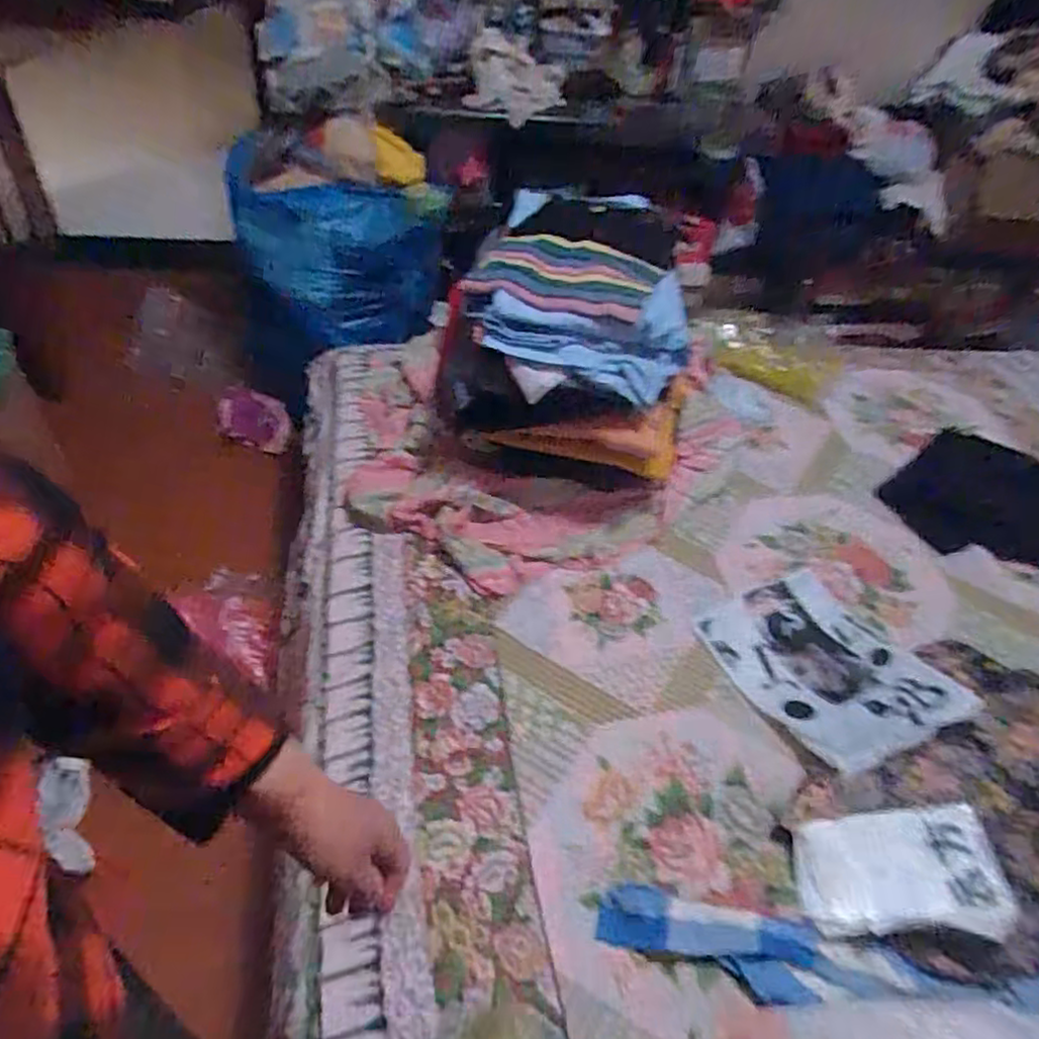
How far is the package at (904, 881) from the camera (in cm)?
80.5
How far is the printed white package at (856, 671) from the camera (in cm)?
98.7
